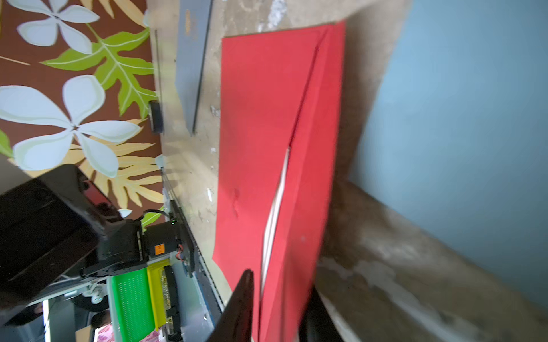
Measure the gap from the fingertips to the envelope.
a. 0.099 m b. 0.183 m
a
